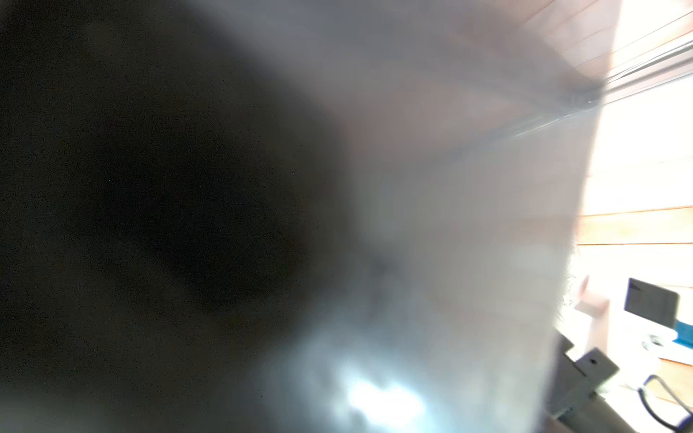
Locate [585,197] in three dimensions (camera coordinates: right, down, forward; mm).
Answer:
(497, -44, 489)

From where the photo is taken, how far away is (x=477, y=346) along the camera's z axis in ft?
0.979

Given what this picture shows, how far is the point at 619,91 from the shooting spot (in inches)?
16.90

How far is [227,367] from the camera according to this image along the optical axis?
0.501ft

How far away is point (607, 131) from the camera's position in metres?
0.455

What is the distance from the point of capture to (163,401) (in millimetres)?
137

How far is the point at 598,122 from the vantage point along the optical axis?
462 millimetres

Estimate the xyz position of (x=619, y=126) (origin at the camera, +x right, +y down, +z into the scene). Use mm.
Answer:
(510, -162, 442)

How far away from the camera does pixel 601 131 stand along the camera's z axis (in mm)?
461

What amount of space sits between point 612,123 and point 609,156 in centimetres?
5.6

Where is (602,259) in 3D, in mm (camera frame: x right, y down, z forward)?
(517, 72, 476)

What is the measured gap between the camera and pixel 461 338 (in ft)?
0.932

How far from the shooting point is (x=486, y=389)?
0.071m
